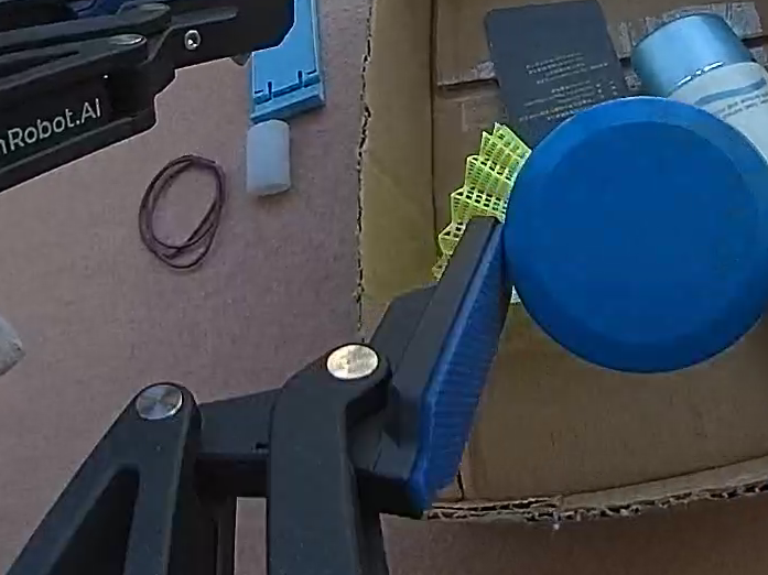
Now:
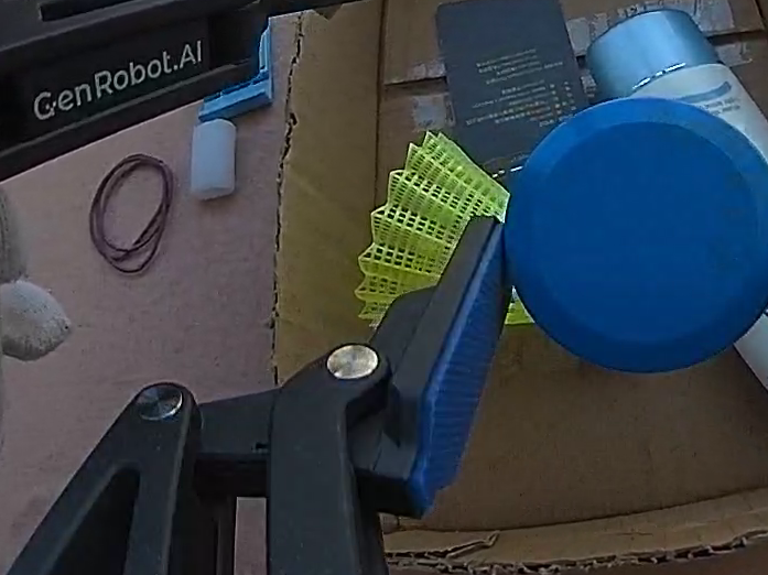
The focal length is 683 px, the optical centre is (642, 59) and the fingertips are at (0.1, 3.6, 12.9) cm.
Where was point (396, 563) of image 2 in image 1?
[480, 516]
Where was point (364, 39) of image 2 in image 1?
[417, 42]
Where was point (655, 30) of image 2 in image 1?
[692, 33]
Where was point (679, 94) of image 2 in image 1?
[709, 91]
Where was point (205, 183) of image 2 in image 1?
[261, 181]
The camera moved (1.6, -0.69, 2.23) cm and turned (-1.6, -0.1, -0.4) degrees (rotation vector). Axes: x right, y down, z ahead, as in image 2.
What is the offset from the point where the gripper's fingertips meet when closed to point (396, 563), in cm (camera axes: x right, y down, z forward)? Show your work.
Same point in image 1: (480, 516)
Lens distortion: too large to triangulate
Depth by eye ≈ 11.2 cm
Right of the camera ≈ -5.4 cm
Down from the camera ≈ 11.0 cm
From the fingertips = (right, down, depth) − fingertips = (-5.4, 11.0, 11.2) − (0.1, 3.6, 12.9) = (-5.5, 7.4, -1.7) cm
Would the fingertips close on that exact spot? no
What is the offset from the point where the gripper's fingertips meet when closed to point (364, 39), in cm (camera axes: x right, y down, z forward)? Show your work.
Same point in image 1: (417, 42)
Lens distortion: too large to triangulate
Depth by eye ≈ 25.0 cm
Right of the camera ≈ -10.8 cm
Down from the camera ≈ -0.8 cm
From the fingertips = (right, down, depth) − fingertips = (-10.8, -0.8, 25.0) − (0.1, 3.6, 12.9) = (-10.9, -4.4, 12.1) cm
Would the fingertips close on that exact spot? no
